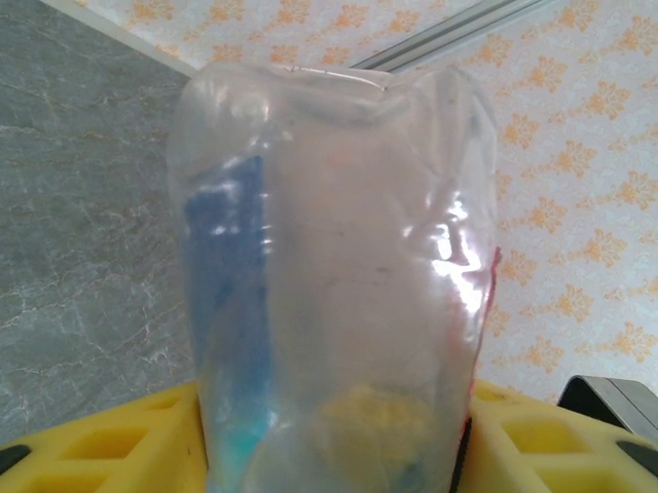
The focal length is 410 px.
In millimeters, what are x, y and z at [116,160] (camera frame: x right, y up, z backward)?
(-222, 93, -431)

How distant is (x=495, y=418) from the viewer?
2.72 inches

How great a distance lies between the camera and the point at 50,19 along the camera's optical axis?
0.406 m

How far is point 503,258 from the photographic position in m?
0.658

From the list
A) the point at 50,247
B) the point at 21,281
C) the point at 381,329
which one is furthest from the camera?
the point at 50,247

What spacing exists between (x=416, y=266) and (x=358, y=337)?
0.016m

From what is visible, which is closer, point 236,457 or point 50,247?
point 236,457

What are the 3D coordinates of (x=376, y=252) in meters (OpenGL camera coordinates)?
(0.009, -0.001, -0.070)

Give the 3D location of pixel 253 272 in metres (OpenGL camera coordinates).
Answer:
(-0.012, -0.004, -0.071)

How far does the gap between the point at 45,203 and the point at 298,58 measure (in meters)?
0.475

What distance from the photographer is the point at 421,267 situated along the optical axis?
0.071 metres

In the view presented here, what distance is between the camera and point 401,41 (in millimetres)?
697

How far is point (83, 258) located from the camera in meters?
0.369

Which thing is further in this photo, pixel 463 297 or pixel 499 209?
pixel 499 209

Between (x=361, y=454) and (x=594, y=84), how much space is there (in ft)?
2.360

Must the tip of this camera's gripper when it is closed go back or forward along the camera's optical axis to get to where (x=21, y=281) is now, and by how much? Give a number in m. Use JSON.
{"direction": "forward", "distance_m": 0.224}

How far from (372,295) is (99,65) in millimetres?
501

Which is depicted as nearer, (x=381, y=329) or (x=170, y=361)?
(x=381, y=329)

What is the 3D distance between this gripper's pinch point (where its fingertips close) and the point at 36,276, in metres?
0.334

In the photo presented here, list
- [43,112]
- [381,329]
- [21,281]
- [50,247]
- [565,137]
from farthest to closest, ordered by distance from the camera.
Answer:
[565,137]
[43,112]
[50,247]
[21,281]
[381,329]

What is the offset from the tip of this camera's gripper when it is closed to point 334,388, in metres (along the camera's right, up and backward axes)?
(0.001, 0.010, 0.022)

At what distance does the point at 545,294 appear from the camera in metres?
0.632

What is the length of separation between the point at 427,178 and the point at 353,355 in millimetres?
34

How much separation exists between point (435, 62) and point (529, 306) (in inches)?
17.40

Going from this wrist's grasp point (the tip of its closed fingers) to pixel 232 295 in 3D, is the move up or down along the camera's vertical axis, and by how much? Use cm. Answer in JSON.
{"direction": "up", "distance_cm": 2.6}

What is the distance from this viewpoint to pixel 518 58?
2.110 feet

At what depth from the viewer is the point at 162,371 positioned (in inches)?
16.26
